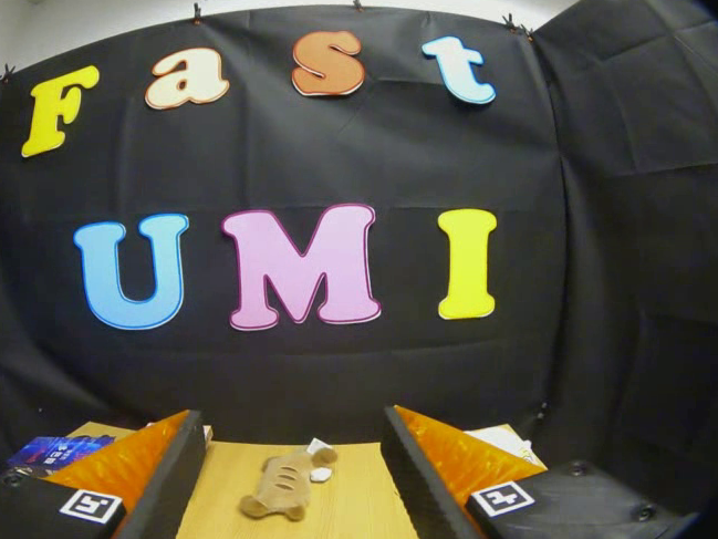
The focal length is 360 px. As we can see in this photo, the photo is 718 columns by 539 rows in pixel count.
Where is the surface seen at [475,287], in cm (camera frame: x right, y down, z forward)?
(29.6, 5.0, 89.0)

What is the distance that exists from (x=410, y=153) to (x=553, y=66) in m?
0.703

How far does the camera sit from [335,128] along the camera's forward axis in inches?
33.41

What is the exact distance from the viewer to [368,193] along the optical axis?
0.854 metres

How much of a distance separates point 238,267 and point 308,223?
203mm

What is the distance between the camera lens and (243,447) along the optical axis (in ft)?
2.510

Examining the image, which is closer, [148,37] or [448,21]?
[148,37]

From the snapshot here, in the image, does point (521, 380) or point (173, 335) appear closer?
point (173, 335)

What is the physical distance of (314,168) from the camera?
0.836 meters

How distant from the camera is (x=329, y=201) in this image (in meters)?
0.840

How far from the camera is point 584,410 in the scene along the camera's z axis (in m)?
0.840

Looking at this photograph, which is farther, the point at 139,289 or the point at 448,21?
the point at 448,21

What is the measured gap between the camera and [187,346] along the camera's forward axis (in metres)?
0.806

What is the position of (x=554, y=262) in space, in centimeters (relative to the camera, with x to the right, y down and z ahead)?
(56.3, -2.2, 93.2)

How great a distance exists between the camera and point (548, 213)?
93.0 centimetres

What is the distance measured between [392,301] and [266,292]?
0.980 ft

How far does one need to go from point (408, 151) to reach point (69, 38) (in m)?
1.353

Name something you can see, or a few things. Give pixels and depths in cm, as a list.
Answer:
- small tan shoe [277,490]: 51.5 cm
- white scrap [320,474]: 61.8 cm
- blue packet [55,452]: 49.9 cm
